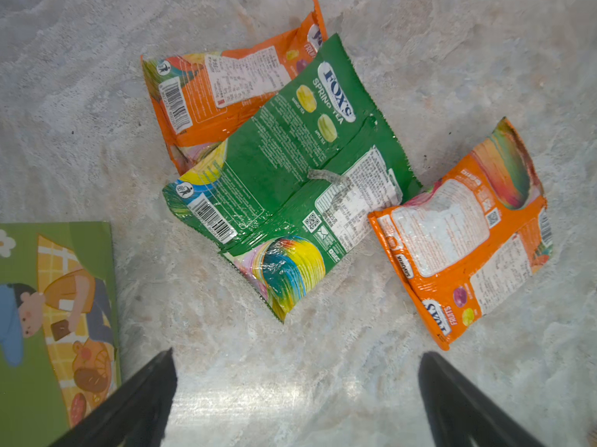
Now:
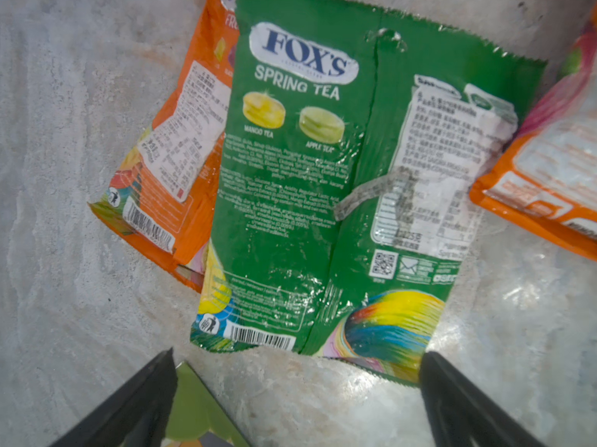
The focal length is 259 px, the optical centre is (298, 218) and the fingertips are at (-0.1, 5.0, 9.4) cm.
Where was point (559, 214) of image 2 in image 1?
[396, 249]
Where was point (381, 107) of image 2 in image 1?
[354, 143]
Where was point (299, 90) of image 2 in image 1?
[326, 105]
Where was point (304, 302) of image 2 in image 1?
[259, 213]
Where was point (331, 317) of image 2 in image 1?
[266, 233]
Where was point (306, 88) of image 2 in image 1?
[330, 107]
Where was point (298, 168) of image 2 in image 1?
[304, 138]
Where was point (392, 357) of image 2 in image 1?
[280, 290]
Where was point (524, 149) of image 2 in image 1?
[397, 209]
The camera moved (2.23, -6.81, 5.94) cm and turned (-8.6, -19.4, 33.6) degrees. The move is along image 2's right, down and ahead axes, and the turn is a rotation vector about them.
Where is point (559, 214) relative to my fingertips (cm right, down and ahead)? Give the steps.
In image 1: (396, 249)
Lens distortion: small
Without the rotation = (396, 249) rotated by (8.6, 19.4, -33.6) degrees = (501, 112)
Shift in y = 112 - 214 = -102 px
Pixels from centre = 112 - 218 = -106 px
Depth = (focal length * move down - pixels from centre * move ahead) / shift = (259 * (-6.81) - (-106) * 5.94) / (-102) = (-1763.79 - (-629.64)) / (-102) = -1134.15 / (-102) = 11.1 cm
Right of the camera = (x - centre x) * depth / focal length = (559 - 298) * 11.1 / 259 = 11.2 cm
Down from the camera = (y - centre y) * depth / focal length = (214 - 218) * 11.1 / 259 = -0.2 cm
From the fingertips = (right, down, depth) - fingertips = (11.2, -0.2, 11.1) - (-0.1, 5.0, 9.4) = (11.3, -5.2, 1.7) cm
Between the fingers? no
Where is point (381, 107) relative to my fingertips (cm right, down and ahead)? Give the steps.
In image 1: (354, 143)
Lens distortion: small
Without the rotation = (354, 143) rotated by (8.6, 19.4, -33.6) degrees = (382, 39)
Shift in y = 39 - 107 = -68 px
Pixels from centre = 39 - 218 = -179 px
Depth = (focal length * move down - pixels from centre * move ahead) / shift = (259 * (-6.81) - (-179) * 5.94) / (-68) = (-1763.79 - (-1063.26)) / (-68) = -700.53 / (-68) = 10.3 cm
Right of the camera ≈ 3.3 cm
Down from the camera ≈ -4.2 cm
From the fingertips = (right, down, depth) - fingertips = (3.3, -4.2, 10.3) - (-0.1, 5.0, 9.4) = (3.4, -9.2, 0.9) cm
Between the fingers? no
